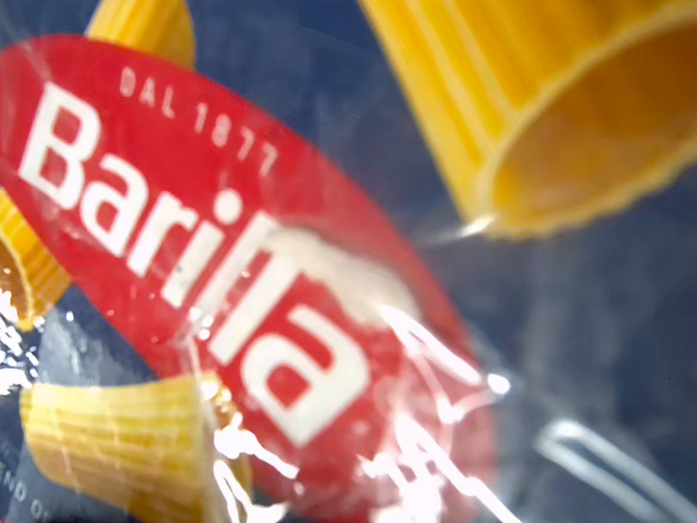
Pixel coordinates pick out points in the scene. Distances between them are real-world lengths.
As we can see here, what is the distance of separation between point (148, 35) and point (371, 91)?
3.0 centimetres

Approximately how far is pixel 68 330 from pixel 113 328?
0.038ft

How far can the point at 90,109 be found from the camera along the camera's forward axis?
0.061m

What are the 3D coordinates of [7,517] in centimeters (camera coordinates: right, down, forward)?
(-7.0, 4.9, 8.3)

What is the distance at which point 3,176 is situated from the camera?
69 millimetres

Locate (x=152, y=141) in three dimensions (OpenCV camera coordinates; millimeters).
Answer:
(-26, -15, 59)

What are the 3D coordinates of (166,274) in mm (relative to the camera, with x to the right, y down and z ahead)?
(-26, 2, 62)

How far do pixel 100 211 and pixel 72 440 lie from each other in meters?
0.040

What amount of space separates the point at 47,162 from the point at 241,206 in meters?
0.033

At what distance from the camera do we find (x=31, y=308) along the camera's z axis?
75mm

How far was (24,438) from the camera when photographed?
0.263ft

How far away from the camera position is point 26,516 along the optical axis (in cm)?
8.1

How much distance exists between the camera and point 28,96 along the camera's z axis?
0.209 feet

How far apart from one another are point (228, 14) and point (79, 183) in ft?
0.102

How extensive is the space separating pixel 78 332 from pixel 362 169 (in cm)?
5.4

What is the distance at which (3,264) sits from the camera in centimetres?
7.4

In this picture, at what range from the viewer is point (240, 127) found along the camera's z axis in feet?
0.185

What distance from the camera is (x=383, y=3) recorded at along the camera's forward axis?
5.1 cm
